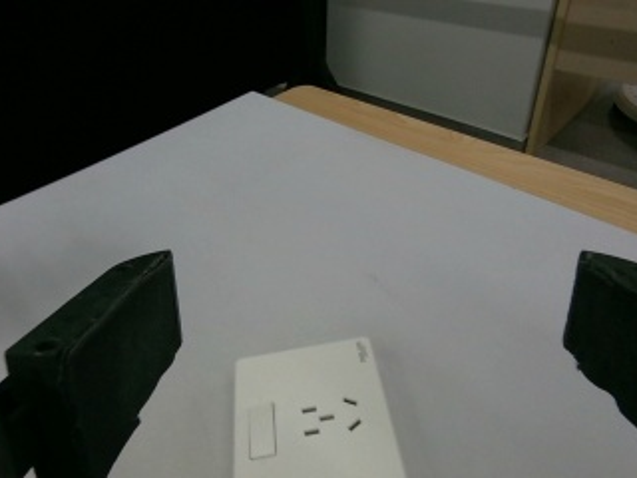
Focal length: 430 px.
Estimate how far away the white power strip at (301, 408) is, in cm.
23.8
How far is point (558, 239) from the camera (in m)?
0.36
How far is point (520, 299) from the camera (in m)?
0.31
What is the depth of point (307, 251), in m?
0.37
